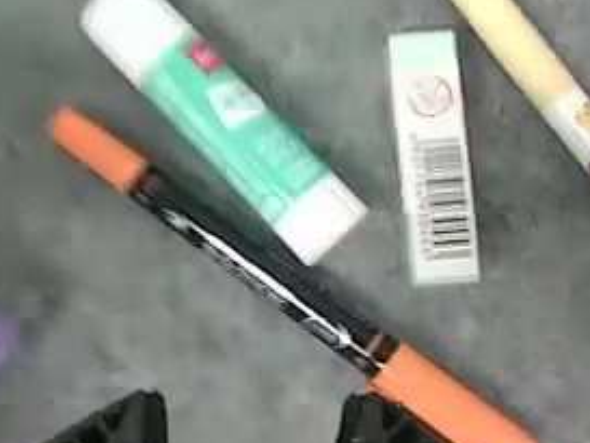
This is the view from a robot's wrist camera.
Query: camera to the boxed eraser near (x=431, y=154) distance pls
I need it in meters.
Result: 0.226 m or so.
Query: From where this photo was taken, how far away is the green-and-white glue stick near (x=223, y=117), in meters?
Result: Maybe 0.225 m.
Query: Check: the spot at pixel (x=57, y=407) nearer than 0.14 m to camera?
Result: No.
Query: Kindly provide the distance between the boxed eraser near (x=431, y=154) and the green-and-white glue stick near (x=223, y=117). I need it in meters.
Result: It comes to 0.048 m.
